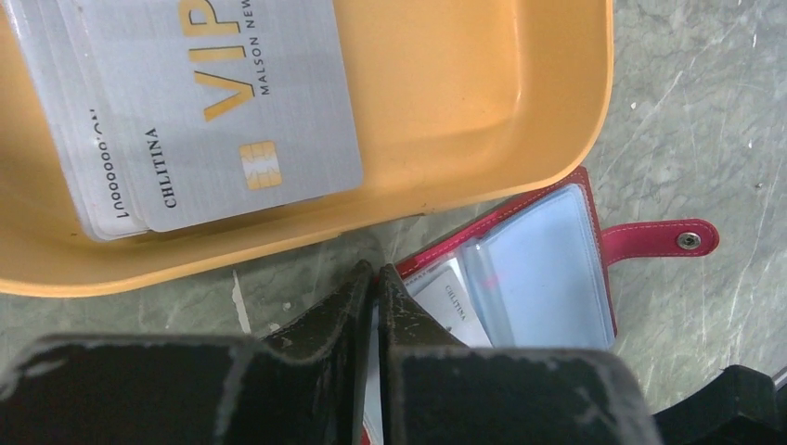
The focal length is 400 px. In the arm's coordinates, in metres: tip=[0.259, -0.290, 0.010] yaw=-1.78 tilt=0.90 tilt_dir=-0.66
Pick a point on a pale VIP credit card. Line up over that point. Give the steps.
Pale VIP credit card: at (220, 83)
Going straight down, the gripper lands at: (375, 271)
Offset right in the picture ≈ -0.055 m
Offset up in the picture ≈ 0.056 m
Picture right, in the arm's axes = (cos(yaw), sin(yaw)) = (cos(-1.78), sin(-1.78)) = (-0.208, -0.978)
Picture up, in the arm's axes = (-sin(yaw), cos(yaw)) = (0.978, -0.208)
Move = offset right * picture right + offset up * picture up = -0.055 * (-0.208, -0.978) + 0.056 * (0.978, -0.208) = (0.066, 0.042) m
Target = tip + move = (0.259, -0.290) + (0.066, 0.042) = (0.325, -0.248) m
Length of the move = sqrt(0.066^2 + 0.042^2) = 0.078 m
Lined up before moving (within 0.02 m)? 0.078 >= 0.02, so no
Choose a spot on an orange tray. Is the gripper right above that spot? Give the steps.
Orange tray: at (479, 76)
Going straight down, the gripper lands at: (375, 271)
Offset right in the picture ≈ 0.043 m
Offset up in the picture ≈ 0.076 m
Picture right, in the arm's axes = (cos(yaw), sin(yaw)) = (cos(-1.78), sin(-1.78)) = (-0.208, -0.978)
Picture up, in the arm's axes = (-sin(yaw), cos(yaw)) = (0.978, -0.208)
Move = offset right * picture right + offset up * picture up = 0.043 * (-0.208, -0.978) + 0.076 * (0.978, -0.208) = (0.065, -0.058) m
Target = tip + move = (0.259, -0.290) + (0.065, -0.058) = (0.324, -0.348) m
Length of the move = sqrt(0.065^2 + (-0.058)^2) = 0.087 m
Lined up (within 0.02 m)? 0.087 >= 0.02, so no
